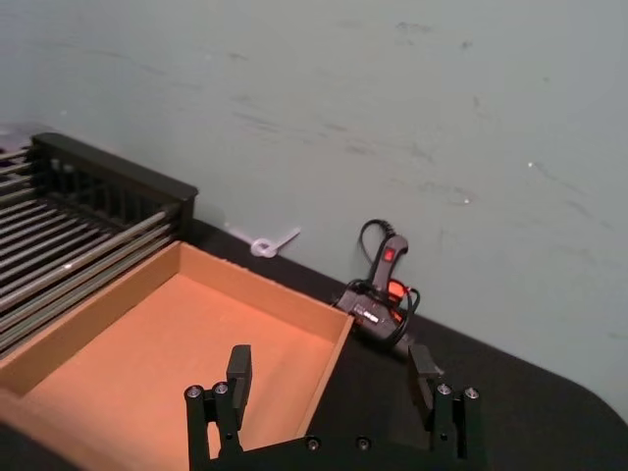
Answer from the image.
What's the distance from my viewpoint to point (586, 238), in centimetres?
I'd estimate 34.7 cm.
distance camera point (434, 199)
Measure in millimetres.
Estimated at 385 mm.
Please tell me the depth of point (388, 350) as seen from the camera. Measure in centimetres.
Around 37.9 cm.
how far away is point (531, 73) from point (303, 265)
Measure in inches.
~12.1 in
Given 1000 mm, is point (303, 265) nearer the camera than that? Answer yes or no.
yes
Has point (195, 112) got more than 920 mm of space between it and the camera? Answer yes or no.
no
